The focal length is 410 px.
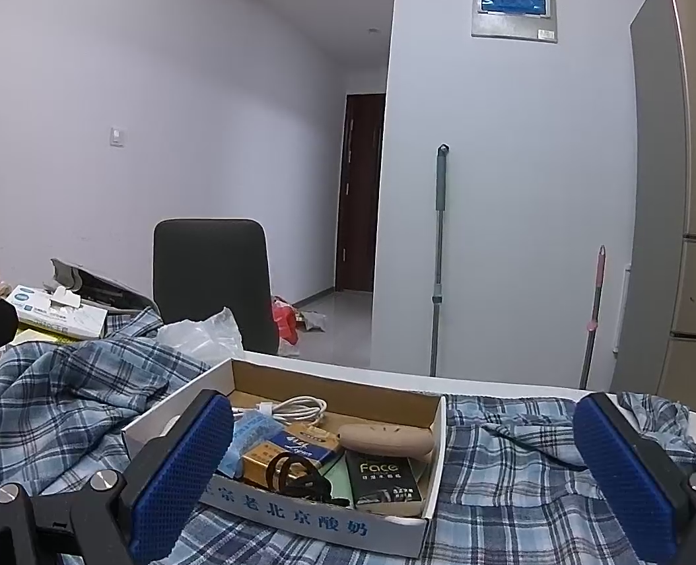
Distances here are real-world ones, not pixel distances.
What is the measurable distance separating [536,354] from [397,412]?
1.16 metres

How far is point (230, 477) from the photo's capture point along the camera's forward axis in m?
0.28

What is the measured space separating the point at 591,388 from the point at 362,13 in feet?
9.69

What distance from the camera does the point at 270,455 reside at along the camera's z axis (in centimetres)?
29.8

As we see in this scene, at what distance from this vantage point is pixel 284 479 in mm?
265

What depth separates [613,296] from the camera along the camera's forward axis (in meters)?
1.23

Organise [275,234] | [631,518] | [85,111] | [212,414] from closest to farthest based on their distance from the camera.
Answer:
[631,518], [212,414], [85,111], [275,234]

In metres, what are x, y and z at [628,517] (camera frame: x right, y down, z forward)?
(0.061, 0.054, 0.064)

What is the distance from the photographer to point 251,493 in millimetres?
240

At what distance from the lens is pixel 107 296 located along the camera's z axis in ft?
2.00

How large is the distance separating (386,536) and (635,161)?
1467mm

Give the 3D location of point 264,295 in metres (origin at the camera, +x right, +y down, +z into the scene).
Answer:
(-0.263, 0.040, 1.260)

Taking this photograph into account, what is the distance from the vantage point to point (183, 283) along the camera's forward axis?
112.5 cm

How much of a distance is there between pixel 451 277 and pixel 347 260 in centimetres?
306.6

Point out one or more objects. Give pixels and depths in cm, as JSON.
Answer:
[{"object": "open cardboard box", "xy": [294, 521], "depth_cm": 23.5}]

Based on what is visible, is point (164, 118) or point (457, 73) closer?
point (457, 73)

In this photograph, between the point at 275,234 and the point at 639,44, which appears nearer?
the point at 639,44

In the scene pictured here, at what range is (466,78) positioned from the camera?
1314mm
